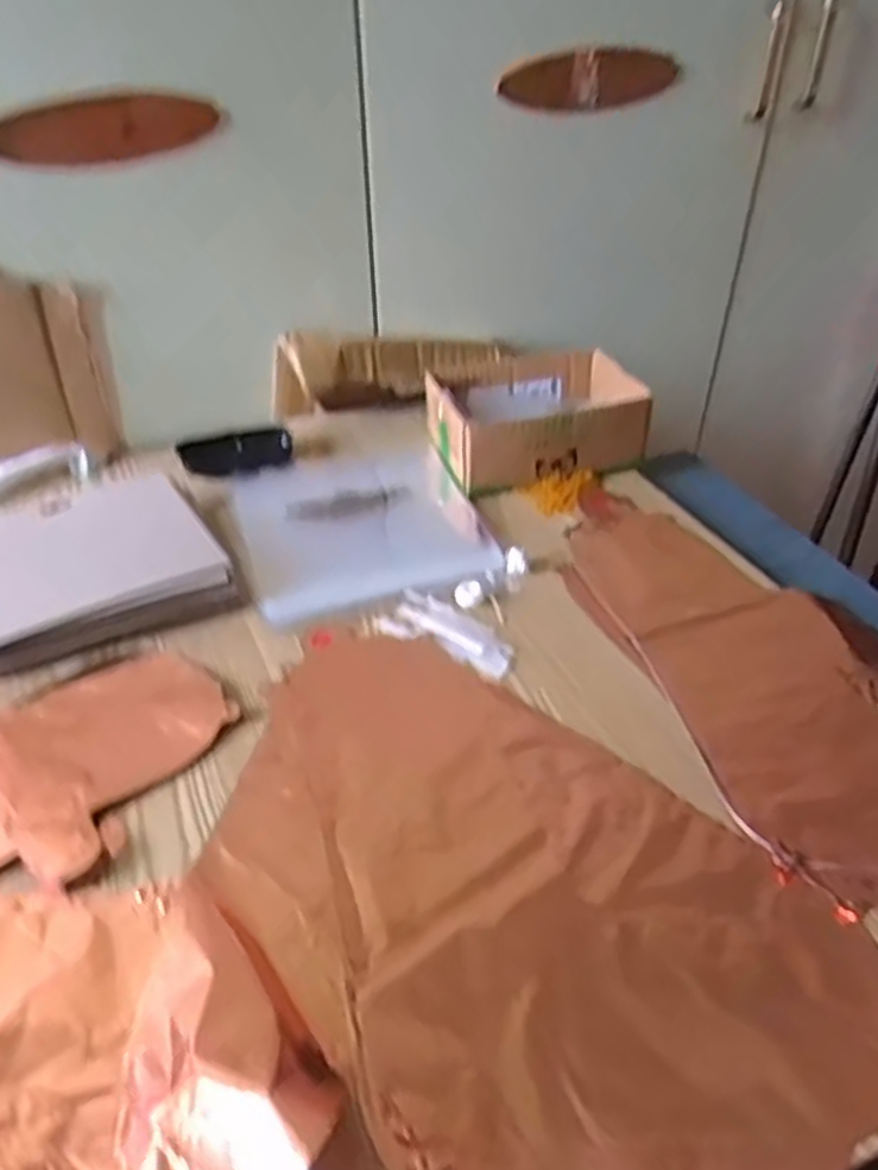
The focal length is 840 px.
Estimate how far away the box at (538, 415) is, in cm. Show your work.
Edges: (430, 437), (651, 395)
Actual size ≈ 22.2 cm
Size in pixels = √((651 - 430)² + (437 - 395)²) = 225 px
Depth = focal length · actual size / size in pixels = 840 · 22.2 / 225 = 82.9 cm
